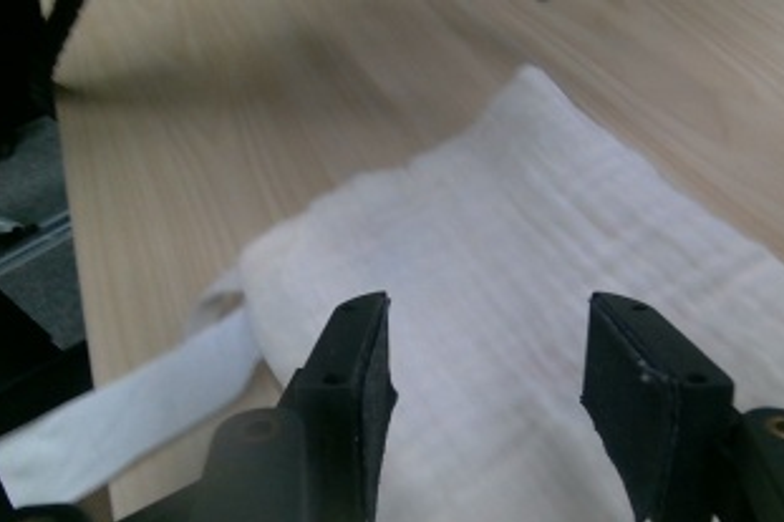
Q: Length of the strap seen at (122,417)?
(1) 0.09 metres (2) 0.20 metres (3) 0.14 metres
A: (1) 0.09 metres
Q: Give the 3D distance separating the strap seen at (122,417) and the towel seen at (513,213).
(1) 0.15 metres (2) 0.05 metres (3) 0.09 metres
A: (1) 0.15 metres
